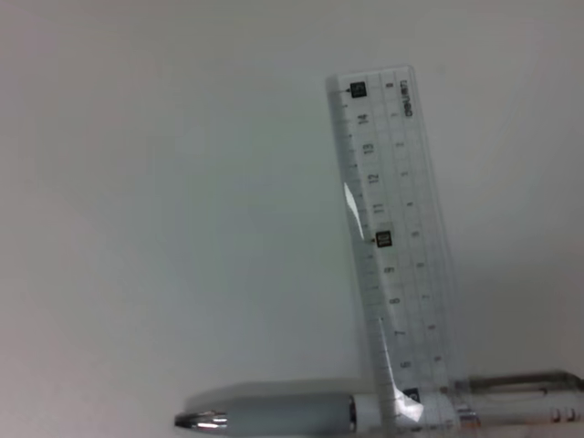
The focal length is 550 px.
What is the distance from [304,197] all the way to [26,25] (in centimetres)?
10.4

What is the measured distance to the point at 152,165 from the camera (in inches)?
7.04

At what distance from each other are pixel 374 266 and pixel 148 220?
0.075 m

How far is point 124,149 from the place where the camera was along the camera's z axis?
17.8cm

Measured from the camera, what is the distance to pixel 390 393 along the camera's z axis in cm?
17.7

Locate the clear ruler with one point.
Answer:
(392, 246)

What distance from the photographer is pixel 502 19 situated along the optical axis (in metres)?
0.189

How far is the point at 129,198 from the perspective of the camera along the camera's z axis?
17.8 centimetres

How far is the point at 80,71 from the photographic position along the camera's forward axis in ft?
0.582

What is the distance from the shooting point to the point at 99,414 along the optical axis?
17.7cm

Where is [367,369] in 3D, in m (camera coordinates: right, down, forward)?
(0.023, 0.049, 0.183)

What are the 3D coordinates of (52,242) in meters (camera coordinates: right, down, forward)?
(-0.078, 0.007, 0.176)

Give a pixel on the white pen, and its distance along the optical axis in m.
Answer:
(282, 416), 0.173 m

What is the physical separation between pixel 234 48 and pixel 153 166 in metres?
0.046

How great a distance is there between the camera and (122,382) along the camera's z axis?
17.7cm

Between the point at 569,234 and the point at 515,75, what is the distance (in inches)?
2.25
